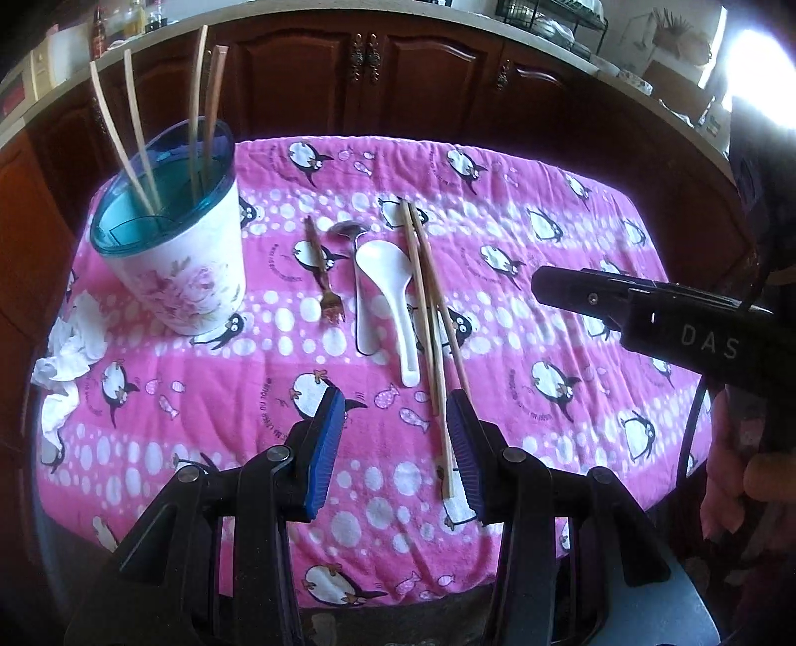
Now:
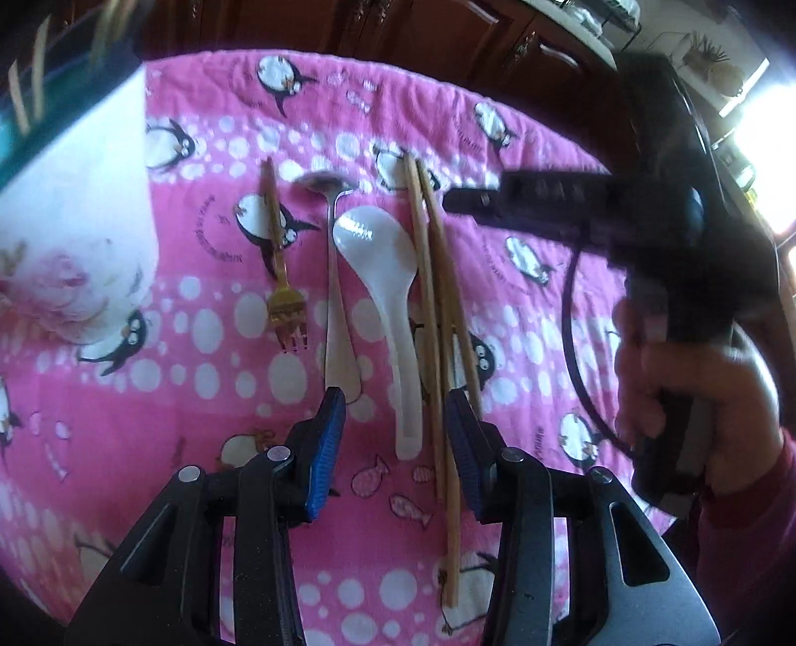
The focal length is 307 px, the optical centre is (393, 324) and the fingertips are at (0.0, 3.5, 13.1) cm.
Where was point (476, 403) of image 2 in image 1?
[457, 354]
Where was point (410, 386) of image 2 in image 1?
[410, 342]
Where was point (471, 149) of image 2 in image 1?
[449, 187]
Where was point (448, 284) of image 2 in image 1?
[433, 282]
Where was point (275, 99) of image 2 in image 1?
[306, 174]
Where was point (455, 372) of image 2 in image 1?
[440, 333]
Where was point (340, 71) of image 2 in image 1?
[346, 148]
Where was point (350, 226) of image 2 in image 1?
[367, 254]
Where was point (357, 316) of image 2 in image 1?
[374, 305]
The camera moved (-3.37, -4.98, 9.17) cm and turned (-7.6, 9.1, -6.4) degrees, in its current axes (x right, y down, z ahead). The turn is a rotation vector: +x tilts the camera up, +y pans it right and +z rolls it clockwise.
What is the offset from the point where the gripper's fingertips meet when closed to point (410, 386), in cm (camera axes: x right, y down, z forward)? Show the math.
Match in image 1: (410, 342)
Lens distortion: small
With the camera's turn undone = (410, 342) rotated by (7.6, -9.1, 6.4) degrees = (361, 300)
Shift in y = 300 − 386 = -86 px
Pixels from centre = 300 − 324 = -24 px
Depth = (focal length × move down − pixels from centre × move ahead) / shift = (307 × (-4.98) − (-24) × 9.17) / (-86) = (-1528.86 − (-220.08)) / (-86) = -1308.78 / (-86) = 15.2 cm
Right of the camera = (x − centre x) × depth / focal length = (410 − 393) × 15.2 / 307 = 0.8 cm
Down from the camera = (y − centre y) × depth / focal length = (386 − 324) × 15.2 / 307 = 3.1 cm
Offset = (right, down, depth) − fingertips = (0.8, 3.1, 15.2) − (0.0, 3.5, 13.1) = (0.8, -0.4, 2.1) cm
Between the fingers? no
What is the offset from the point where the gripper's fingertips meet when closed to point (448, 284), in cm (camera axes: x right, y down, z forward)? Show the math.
Match in image 1: (433, 282)
Lens distortion: small
With the camera's turn undone = (433, 282) rotated by (7.6, -9.1, 6.4) degrees = (391, 242)
Shift in x = 391 − 448 = -57 px
Pixels from centre = 391 − 393 = -2 px
Depth = (focal length × move right − pixels from centre × move ahead) / shift = (307 × (-3.37) − (-2) × 9.17) / (-57) = (-1034.59 − (-18.34)) / (-57) = -1016.25 / (-57) = 17.8 cm
Right of the camera = (x − centre x) × depth / focal length = (448 − 393) × 17.8 / 307 = 3.2 cm
Down from the camera = (y − centre y) × depth / focal length = (284 − 324) × 17.8 / 307 = -2.3 cm
Offset = (right, down, depth) − fingertips = (3.2, -2.3, 17.8) − (0.0, 3.5, 13.1) = (3.2, -5.8, 4.7) cm
Between the fingers? no
